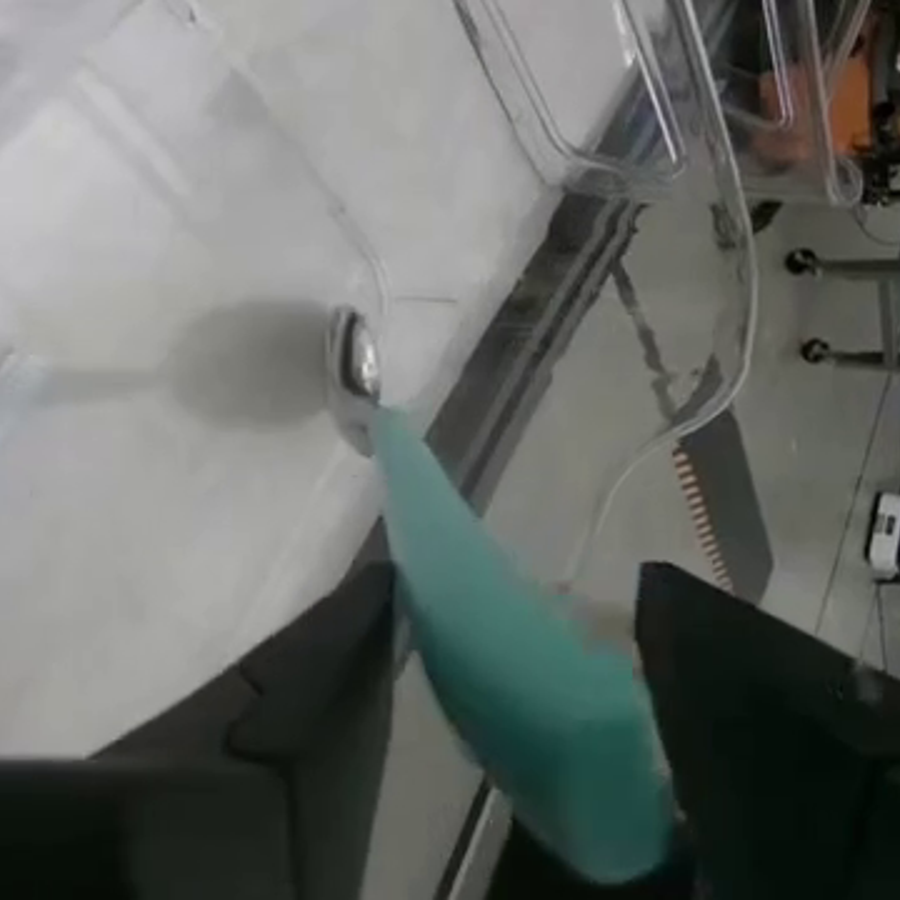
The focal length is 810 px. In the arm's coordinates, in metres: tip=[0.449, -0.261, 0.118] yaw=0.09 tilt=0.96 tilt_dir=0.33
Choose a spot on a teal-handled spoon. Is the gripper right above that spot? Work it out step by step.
Teal-handled spoon: pixel (506, 653)
Going straight down, the gripper lands at: (491, 586)
Offset right in the image ≈ -0.010 m
Offset up in the image ≈ -0.004 m
Image right, in the arm's axes = (cos(yaw), sin(yaw)) = (cos(0.09), sin(0.09)) = (0.996, 0.090)
Image up, in the arm's axes = (-sin(yaw), cos(yaw)) = (-0.090, 0.996)
Move = offset right × image right + offset up × image up = -0.010 × (0.996, 0.090) + (-0.004) × (-0.090, 0.996) = (-0.010, -0.005) m
Target = tip + move = (0.449, -0.261) + (-0.010, -0.005) = (0.439, -0.266) m
Length of the move = √((-0.010)² + (-0.005)²) = 0.011 m
Lined up (within 0.02 m)? 0.011 < 0.02, so yes
